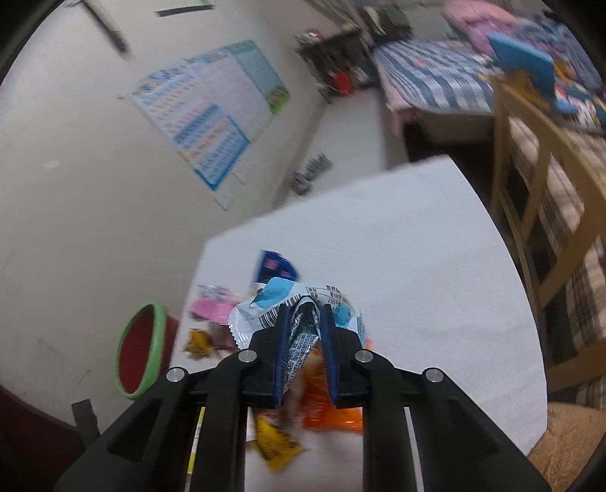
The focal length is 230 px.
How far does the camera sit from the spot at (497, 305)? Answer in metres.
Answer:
0.177
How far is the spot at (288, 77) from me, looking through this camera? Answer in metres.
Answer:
1.488
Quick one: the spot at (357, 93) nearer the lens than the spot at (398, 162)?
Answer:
no
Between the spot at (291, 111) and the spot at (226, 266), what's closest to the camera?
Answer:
spot at (226, 266)
